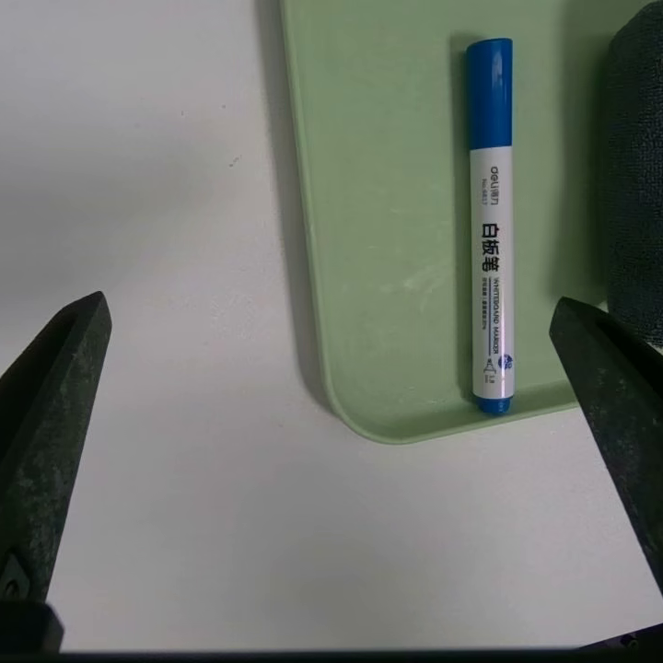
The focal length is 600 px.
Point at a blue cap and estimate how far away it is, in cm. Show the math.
Location: (491, 53)
Edges: (487, 40), (491, 146)
Size in pixels = sqrt((491 - 487)^2 + (146 - 40)^2) = 106 px
Real size: about 3.7 cm
Distance = focal length * real size / size in pixels = 600 * 3.7 / 106 = 20.9 cm
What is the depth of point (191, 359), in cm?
23.0
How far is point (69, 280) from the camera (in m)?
0.214
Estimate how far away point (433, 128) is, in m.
0.229
